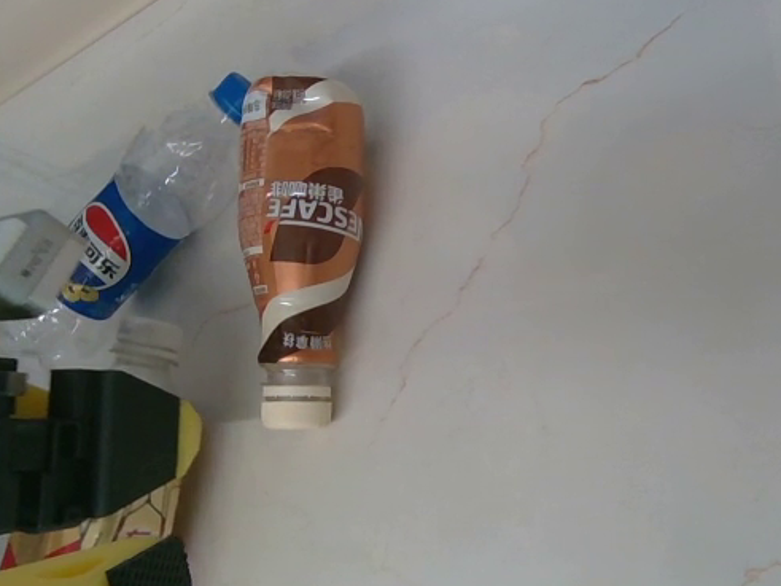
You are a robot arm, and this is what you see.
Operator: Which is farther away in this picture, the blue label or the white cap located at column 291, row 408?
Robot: That would be the blue label.
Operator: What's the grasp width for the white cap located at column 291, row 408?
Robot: 0.8 inches
